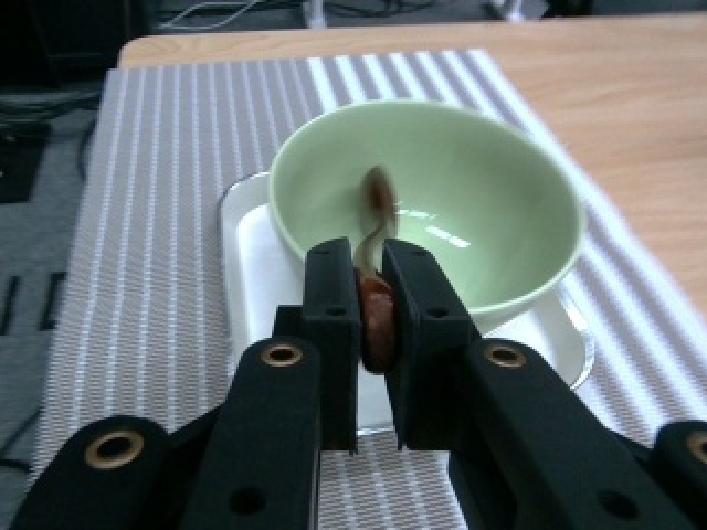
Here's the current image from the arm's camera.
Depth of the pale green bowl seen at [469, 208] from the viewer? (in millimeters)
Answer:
About 244 mm
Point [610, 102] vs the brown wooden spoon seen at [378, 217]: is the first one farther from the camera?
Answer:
Yes
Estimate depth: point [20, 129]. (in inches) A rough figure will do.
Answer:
About 48 in
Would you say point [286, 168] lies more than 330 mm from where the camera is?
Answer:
No
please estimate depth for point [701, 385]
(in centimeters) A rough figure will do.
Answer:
About 22 cm
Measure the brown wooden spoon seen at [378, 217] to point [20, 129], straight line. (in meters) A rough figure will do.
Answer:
About 1.37 m
